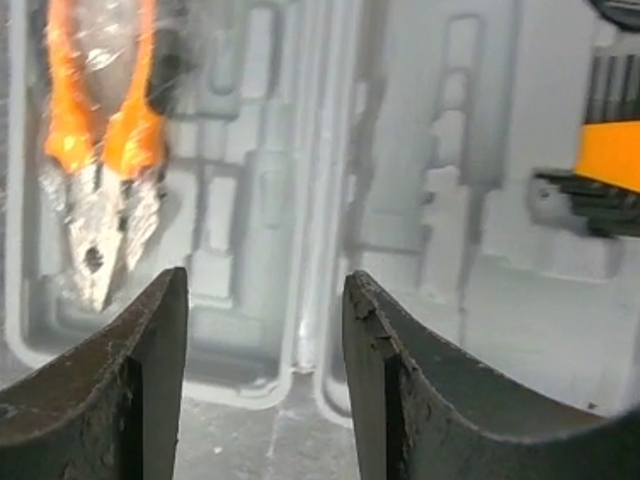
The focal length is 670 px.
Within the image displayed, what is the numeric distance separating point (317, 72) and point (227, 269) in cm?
8.6

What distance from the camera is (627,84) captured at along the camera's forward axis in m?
0.23

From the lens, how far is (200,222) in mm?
253

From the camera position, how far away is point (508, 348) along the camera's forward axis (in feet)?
0.85

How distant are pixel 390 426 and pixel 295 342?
0.525 ft

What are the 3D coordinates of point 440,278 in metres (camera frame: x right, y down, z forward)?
(0.043, 0.014, 0.247)

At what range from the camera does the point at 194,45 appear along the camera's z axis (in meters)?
0.25

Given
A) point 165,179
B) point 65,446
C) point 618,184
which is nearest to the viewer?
point 65,446

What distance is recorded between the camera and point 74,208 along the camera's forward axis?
0.26 metres

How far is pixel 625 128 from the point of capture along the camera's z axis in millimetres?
225

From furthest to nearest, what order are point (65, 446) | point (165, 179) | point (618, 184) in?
point (165, 179), point (618, 184), point (65, 446)

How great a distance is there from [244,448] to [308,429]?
0.03m

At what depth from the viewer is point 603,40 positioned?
0.22 metres

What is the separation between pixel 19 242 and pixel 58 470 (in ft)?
0.76

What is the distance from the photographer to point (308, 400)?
0.28 m

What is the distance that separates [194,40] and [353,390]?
0.549 ft

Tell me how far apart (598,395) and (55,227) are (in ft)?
0.73

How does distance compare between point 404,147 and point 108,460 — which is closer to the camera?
point 108,460

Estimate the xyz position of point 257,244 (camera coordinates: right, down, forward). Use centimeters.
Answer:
(-2.5, 0.2, 26.8)

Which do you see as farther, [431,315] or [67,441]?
[431,315]

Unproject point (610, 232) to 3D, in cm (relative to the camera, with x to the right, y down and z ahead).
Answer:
(9.8, -0.3, 23.3)

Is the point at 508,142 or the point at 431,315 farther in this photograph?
the point at 431,315

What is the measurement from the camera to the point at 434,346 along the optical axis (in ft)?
0.34
